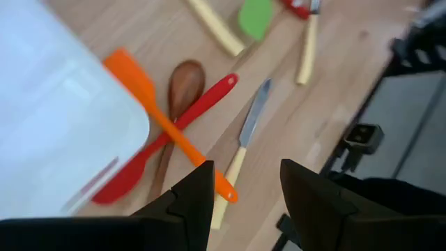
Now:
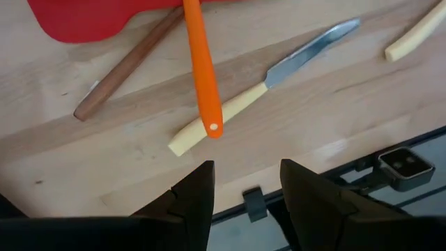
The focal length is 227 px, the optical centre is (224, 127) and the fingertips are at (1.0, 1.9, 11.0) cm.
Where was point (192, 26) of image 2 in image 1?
[183, 143]
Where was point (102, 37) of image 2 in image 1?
[132, 185]
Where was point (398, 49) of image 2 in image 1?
[303, 76]
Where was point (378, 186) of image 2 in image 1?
[357, 160]
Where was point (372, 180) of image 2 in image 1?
[351, 158]
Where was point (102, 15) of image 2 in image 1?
[128, 174]
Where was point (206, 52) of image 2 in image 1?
[197, 152]
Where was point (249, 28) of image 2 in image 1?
[213, 124]
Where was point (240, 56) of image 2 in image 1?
[217, 141]
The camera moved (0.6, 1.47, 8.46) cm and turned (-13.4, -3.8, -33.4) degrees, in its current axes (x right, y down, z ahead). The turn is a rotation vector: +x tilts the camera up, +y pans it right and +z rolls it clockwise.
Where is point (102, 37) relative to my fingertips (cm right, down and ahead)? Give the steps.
In image 1: (132, 185)
Lens distortion: small
Corrected for the turn = (132, 185) rotated by (13.4, 3.8, 33.4) degrees = (148, 79)
Shift in x = 148 − 102 = 46 px
Pixels from centre = 148 − 224 = -76 px
Depth = (focal length × move right − pixels from centre × move ahead) ÷ shift = (227 × 0.6 − (-76) × 8.46) ÷ 46 = (136.2 − (-642.96)) ÷ 46 = 779.16 ÷ 46 = 16.9 cm
Right of the camera ≈ -9.3 cm
Down from the camera ≈ -6.8 cm
From the fingertips = (right, down, depth) − fingertips = (-9.3, -6.8, 16.9) − (1.0, 1.9, 11.0) = (-10.3, -8.7, 5.9) cm
Between the fingers? no
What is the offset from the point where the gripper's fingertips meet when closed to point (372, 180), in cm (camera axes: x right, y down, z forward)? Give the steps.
In image 1: (351, 158)
Lens distortion: small
Corrected for the turn = (351, 158) rotated by (13.4, 3.8, 33.4) degrees = (342, 177)
Shift in x = 342 − 372 = -30 px
Pixels from centre = 342 − 224 = 118 px
Depth = (focal length × move right − pixels from centre × move ahead) ÷ shift = (227 × 0.6 − 118 × 8.46) ÷ (-30) = (136.2 − 998.28) ÷ (-30) = -862.08 ÷ (-30) = 28.7 cm
Right of the camera ≈ 19.0 cm
Down from the camera ≈ 6.7 cm
From the fingertips = (right, down, depth) − fingertips = (19.0, 6.7, 28.7) − (1.0, 1.9, 11.0) = (18.0, 4.8, 17.7) cm
Between the fingers? no
